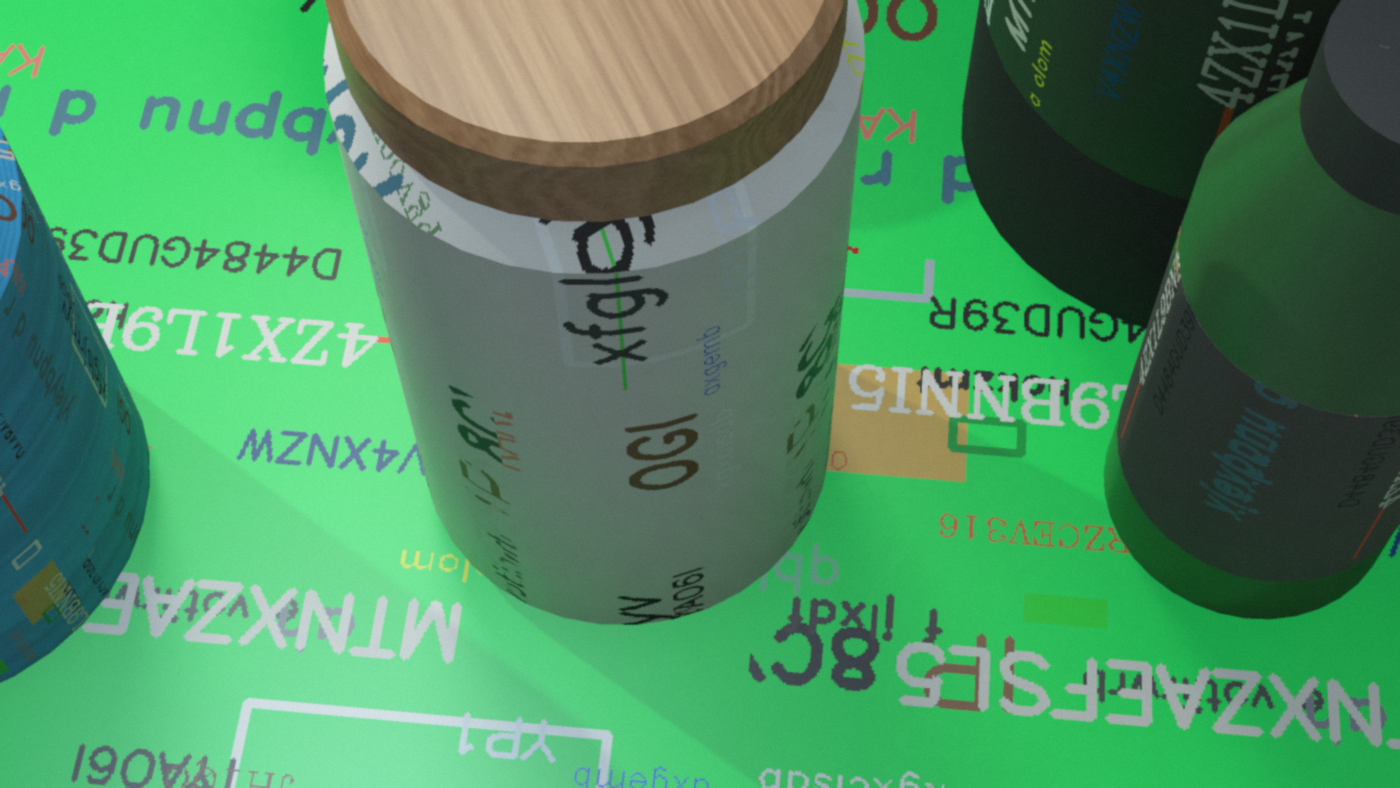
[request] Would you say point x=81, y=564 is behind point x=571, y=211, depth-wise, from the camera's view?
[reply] yes
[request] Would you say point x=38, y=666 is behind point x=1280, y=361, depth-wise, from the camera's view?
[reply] yes
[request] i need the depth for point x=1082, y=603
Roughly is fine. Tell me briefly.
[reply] The camera is separated from point x=1082, y=603 by 0.36 m.
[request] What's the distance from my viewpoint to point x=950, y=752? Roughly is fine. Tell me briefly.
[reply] Looking through the camera, point x=950, y=752 is about 0.34 m away.
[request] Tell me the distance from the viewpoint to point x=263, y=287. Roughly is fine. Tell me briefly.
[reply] Point x=263, y=287 lies at roughly 0.39 m from the camera.
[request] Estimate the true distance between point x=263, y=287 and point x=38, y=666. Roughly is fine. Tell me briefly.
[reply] In the real scene, point x=263, y=287 and point x=38, y=666 are separated by 0.08 m, point to point.
